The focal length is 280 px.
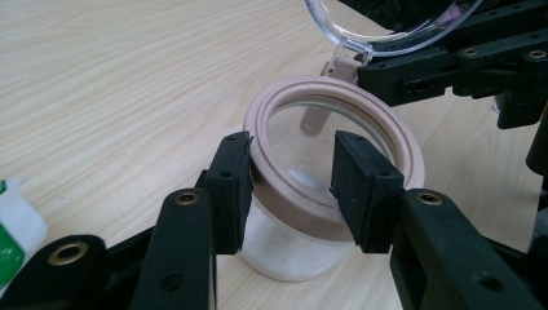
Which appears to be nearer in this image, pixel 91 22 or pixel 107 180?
pixel 107 180

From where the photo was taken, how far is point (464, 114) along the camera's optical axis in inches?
12.47

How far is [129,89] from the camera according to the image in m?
0.234

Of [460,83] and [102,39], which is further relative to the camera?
[102,39]

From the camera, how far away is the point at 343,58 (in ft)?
0.446

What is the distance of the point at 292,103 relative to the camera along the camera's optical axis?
5.11 inches

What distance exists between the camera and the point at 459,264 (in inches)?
2.04

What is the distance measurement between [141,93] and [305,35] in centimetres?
20.9

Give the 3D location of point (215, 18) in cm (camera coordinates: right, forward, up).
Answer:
(-6.8, 32.4, 15.9)

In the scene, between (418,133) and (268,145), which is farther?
(418,133)

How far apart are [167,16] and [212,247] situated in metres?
0.318

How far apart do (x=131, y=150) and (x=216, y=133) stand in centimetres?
6.3

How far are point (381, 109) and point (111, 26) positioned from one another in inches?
11.10

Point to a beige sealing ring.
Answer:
[336,97]

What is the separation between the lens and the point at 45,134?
7.64 inches

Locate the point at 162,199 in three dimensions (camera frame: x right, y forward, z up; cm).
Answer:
(-7.4, 18.4, -2.9)

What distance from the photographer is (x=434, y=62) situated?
129 mm

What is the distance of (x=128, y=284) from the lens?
0.063 metres
